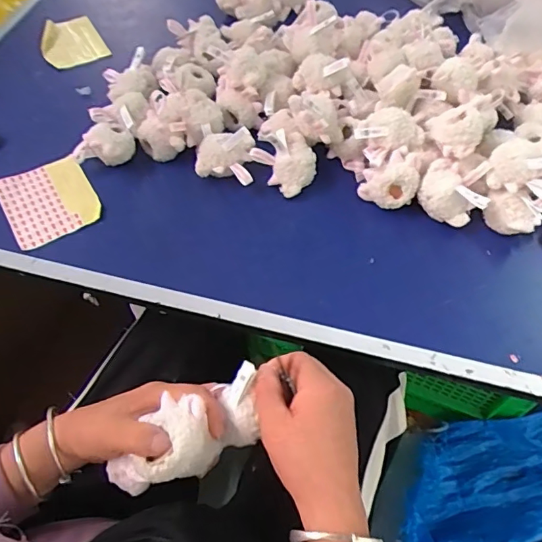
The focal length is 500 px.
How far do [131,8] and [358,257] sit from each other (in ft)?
1.81

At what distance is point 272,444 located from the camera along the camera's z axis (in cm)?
37.1

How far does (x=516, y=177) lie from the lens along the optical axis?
536mm

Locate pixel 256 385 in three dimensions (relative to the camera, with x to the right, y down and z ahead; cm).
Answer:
(-1.2, 9.4, 41.0)

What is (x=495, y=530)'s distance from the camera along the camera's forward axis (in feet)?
2.70

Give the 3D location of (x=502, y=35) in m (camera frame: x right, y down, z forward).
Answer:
(0.313, -0.319, 0.673)

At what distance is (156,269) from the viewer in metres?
0.53

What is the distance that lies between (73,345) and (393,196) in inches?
15.53

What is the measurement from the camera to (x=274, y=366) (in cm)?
42.1

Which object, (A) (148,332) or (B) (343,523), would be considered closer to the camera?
(B) (343,523)

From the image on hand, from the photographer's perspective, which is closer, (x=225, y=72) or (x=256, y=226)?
(x=256, y=226)

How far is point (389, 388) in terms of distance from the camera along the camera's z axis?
0.56 metres

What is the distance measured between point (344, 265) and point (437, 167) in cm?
15.4

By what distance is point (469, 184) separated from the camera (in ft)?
1.80

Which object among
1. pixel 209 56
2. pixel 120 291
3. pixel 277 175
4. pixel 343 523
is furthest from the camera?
pixel 209 56

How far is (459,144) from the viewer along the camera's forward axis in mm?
549

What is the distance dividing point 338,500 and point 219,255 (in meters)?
0.28

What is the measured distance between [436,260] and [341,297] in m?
0.12

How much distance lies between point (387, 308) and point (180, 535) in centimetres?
28.4

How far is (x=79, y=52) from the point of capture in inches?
27.72

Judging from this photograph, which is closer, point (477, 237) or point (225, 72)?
point (477, 237)

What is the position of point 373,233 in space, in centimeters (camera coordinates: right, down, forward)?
(11.6, -4.3, 56.2)

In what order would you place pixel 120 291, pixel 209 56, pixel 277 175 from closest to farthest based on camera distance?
1. pixel 120 291
2. pixel 277 175
3. pixel 209 56
